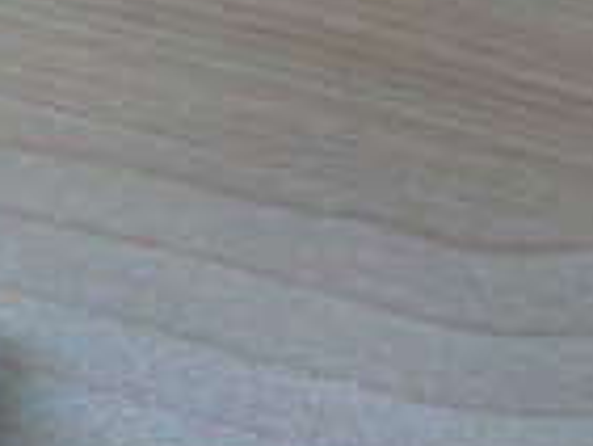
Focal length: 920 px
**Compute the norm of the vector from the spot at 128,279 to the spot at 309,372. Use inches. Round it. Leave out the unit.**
1

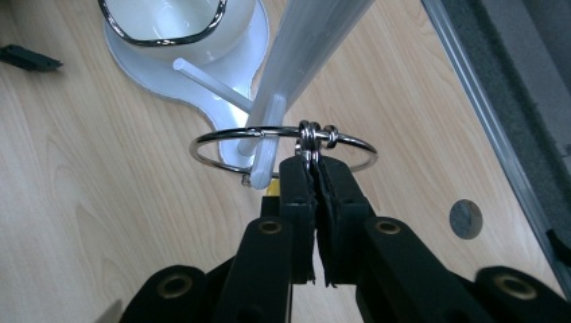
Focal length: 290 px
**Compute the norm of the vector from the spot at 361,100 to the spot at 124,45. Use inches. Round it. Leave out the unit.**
10

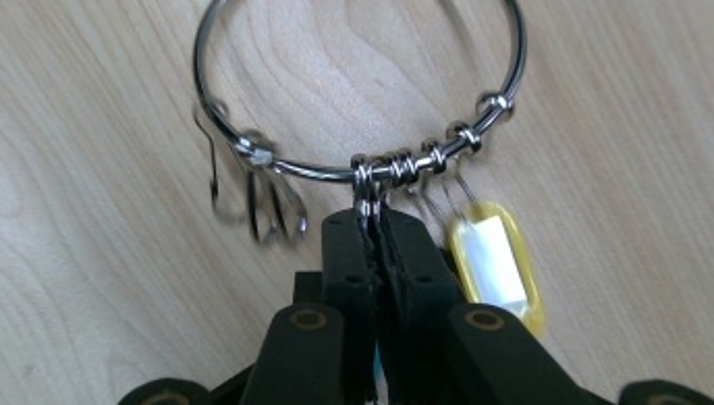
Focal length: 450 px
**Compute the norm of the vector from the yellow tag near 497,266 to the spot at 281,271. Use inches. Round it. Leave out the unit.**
3

